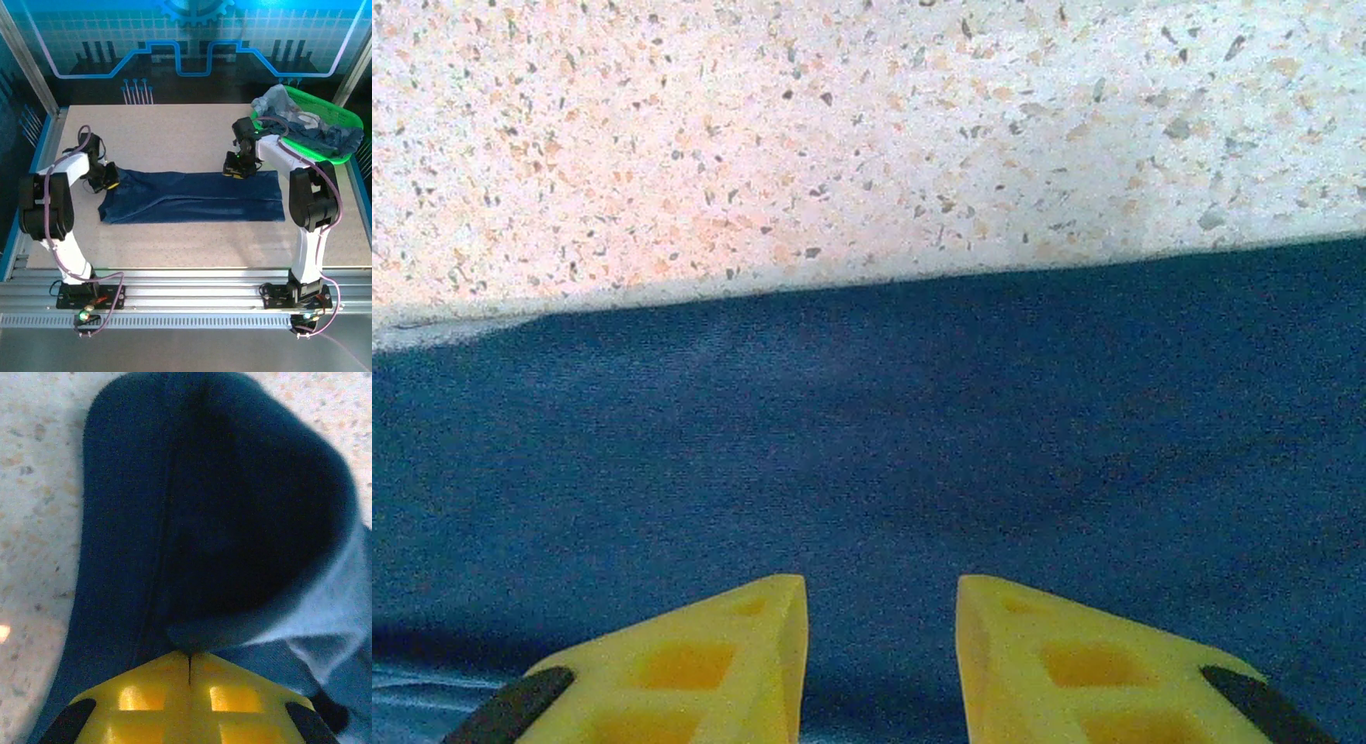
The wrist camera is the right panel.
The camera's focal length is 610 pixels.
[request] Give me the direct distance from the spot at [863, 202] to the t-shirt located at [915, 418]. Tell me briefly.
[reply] About 0.048 m, straight-line.
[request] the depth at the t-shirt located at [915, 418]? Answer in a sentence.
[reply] I'd say 0.134 m.
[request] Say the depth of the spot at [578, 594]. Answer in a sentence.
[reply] I'd estimate 0.179 m.
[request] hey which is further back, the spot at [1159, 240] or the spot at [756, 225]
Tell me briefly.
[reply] Farther: the spot at [756, 225]
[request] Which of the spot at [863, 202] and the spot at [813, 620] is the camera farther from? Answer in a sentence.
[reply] The spot at [813, 620], it's more distant.
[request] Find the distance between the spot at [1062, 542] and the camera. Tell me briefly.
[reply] Somewhere near 0.133 m.
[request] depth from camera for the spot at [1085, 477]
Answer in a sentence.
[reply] It's about 0.127 m away.
